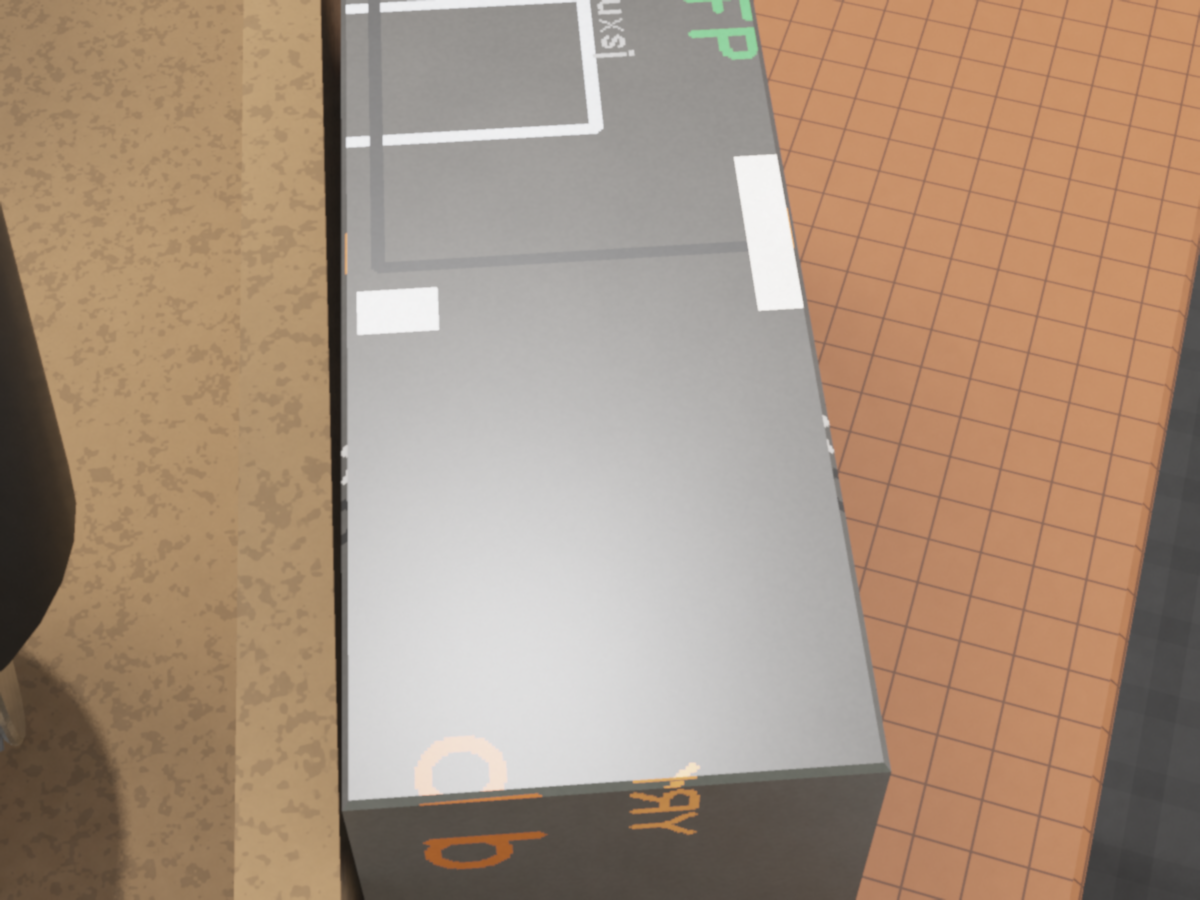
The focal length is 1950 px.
(1) Tell me the distance between the camera and the point at <183, 45>.
a) 39.9 centimetres
b) 23.3 centimetres
c) 117.5 centimetres
d) 68.5 centimetres
Solution: a
(2) Could you estimate how far the point at <1009, 661> is from the camera?
a) 14.7 centimetres
b) 32.3 centimetres
Solution: b
(3) What depth does the camera see the point at <365, 885> at?
a) 40.0 centimetres
b) 22.4 centimetres
c) 71.6 centimetres
Solution: b
(4) What distance is the point at <682, 740> from the camera at?
a) 101.1 centimetres
b) 46.2 centimetres
c) 21.1 centimetres
d) 9.6 centimetres
Solution: c
(5) Can you measure the point at <365, 885> to the point at <101, 792>?
a) 5.7 centimetres
b) 3.5 centimetres
c) 2.1 centimetres
d) 9.5 centimetres
Solution: d
(6) What depth does the camera see the point at <331, 257> at?
a) 14.7 centimetres
b) 104.3 centimetres
c) 54.2 centimetres
d) 28.2 centimetres
Solution: d
(7) how far away is the point at <532, 739> from the camera in this shot
a) 10.0 centimetres
b) 21.1 centimetres
Solution: b
(8) Guess how far the point at <101, 792> is from the lens.
a) 50.4 centimetres
b) 30.3 centimetres
Solution: b
